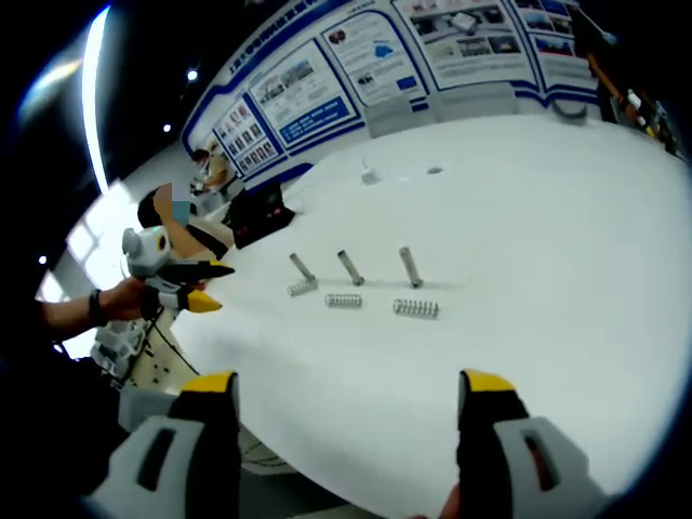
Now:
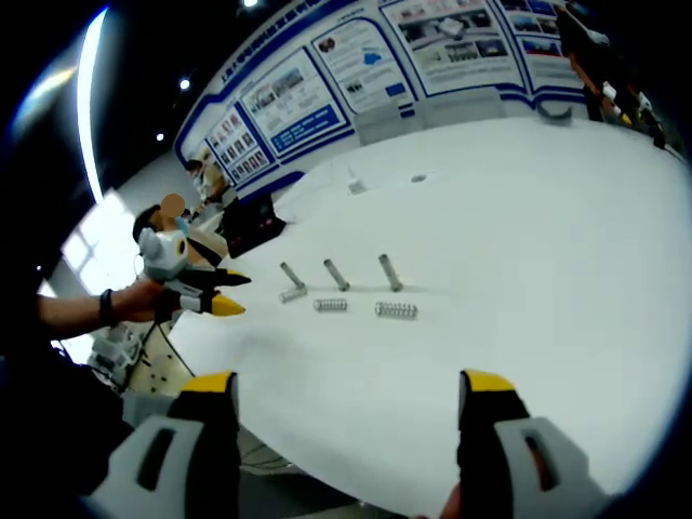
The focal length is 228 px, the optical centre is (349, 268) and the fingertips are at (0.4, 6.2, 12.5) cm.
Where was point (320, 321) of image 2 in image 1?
[332, 317]
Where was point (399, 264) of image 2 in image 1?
[418, 258]
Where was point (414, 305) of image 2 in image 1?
[436, 303]
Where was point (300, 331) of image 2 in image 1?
[309, 327]
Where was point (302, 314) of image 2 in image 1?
[312, 309]
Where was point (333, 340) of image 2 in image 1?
[346, 338]
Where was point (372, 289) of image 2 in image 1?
[389, 284]
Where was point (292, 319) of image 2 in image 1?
[301, 314]
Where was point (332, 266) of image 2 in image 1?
[346, 258]
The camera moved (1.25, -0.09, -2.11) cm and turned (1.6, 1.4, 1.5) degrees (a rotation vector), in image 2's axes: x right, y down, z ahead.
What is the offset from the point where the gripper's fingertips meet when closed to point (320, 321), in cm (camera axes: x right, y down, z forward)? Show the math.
In image 1: (332, 317)
Lens distortion: small
Without the rotation = (332, 317) rotated by (-1.6, -1.4, -1.5) degrees = (328, 324)
Shift in x = 328 - 320 = 8 px, too small to triangulate
Estimated depth: about 31.9 cm
Right of the camera: about -4.2 cm
Down from the camera: about 7.7 cm
From the fingertips = (right, down, depth) - fingertips = (-4.2, 7.7, 31.9) - (0.4, 6.2, 12.5) = (-4.6, 1.5, 19.4) cm
Between the fingers? no
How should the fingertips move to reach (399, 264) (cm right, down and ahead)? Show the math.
In image 1: (418, 258)
Lens distortion: small
Without the rotation = (418, 258) rotated by (-1.6, -1.4, -1.5) degrees = (412, 263)
Shift in x = 412 - 399 = 13 px
Pixels from centre = 412 - 349 = 63 px
Depth = (focal length * move right - pixels from centre * move ahead) / shift = (228 * 1.25 - 63 * (-2.11)) / 13 = (285 - (-132.93)) / 13 = 417.93 / 13 = 32.1 cm
Right of the camera: about 7.2 cm
Down from the camera: about -0.5 cm
From the fingertips = (right, down, depth) - fingertips = (7.2, -0.5, 32.1) - (0.4, 6.2, 12.5) = (6.8, -6.7, 19.6) cm
Between the fingers? no
